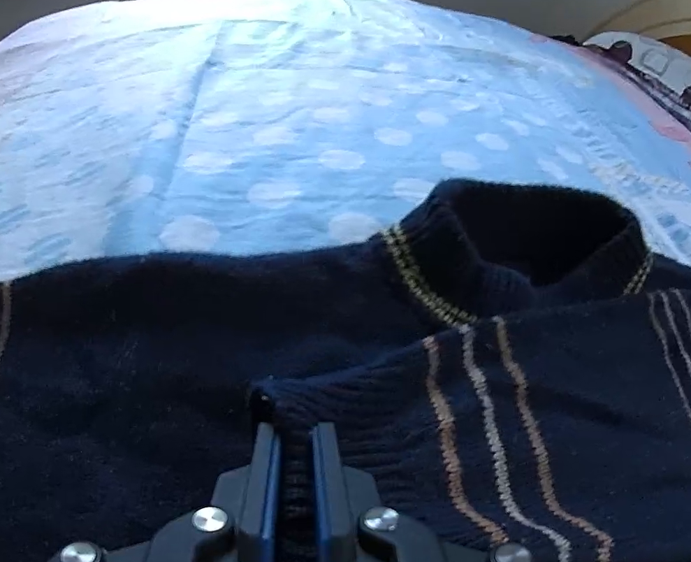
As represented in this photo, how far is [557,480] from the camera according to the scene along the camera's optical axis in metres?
0.13

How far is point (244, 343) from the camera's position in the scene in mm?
153

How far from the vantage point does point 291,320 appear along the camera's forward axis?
0.536 feet

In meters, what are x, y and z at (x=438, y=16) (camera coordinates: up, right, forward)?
(0.609, 0.229, 0.834)

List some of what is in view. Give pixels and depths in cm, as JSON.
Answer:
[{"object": "bed", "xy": [279, 103], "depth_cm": 33.7}]

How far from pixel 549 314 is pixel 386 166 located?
0.492 ft

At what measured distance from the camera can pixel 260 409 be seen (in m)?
0.13

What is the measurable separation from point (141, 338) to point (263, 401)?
0.182 ft

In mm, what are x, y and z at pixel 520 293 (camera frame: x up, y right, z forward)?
(-4, 83, 190)

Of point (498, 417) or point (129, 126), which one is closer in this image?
point (498, 417)

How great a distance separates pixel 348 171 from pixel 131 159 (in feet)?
0.48

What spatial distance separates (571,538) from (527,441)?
42 mm

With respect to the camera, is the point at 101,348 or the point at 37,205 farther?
the point at 37,205

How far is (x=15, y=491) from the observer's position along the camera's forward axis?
100 millimetres

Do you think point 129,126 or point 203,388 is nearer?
point 203,388

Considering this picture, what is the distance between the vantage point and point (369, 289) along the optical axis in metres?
0.18

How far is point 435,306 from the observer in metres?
0.18

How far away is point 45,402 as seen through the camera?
0.421ft
